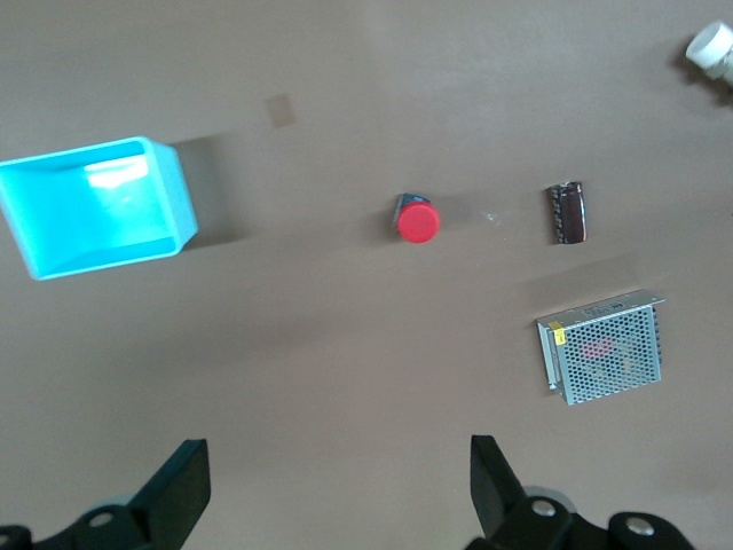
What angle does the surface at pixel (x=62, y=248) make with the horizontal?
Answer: About 84 deg.
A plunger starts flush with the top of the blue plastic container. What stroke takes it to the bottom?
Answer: About 7.1 centimetres.
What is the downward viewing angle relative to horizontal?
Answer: About 74 deg.
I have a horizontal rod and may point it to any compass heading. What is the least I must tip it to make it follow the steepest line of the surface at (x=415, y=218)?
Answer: About 4 deg.
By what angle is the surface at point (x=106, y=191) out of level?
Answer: About 1 deg.
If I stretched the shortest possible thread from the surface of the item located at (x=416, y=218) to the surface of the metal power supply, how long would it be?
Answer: About 17.8 centimetres.
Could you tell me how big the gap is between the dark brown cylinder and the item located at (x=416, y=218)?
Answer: About 13.2 centimetres.
